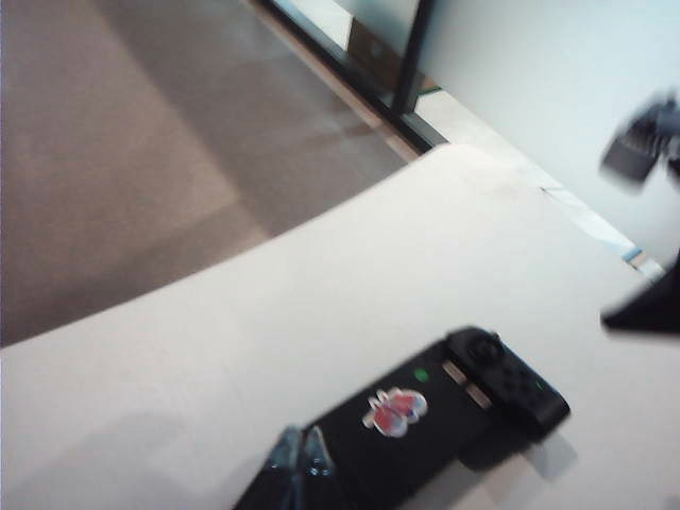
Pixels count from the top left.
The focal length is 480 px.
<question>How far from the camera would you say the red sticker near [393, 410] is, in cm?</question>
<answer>around 35.3 cm</answer>
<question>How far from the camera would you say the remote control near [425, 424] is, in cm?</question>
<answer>around 34.9 cm</answer>
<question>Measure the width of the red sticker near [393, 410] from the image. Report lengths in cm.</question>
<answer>around 3.6 cm</answer>
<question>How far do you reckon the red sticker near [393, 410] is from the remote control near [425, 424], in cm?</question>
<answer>around 2.5 cm</answer>
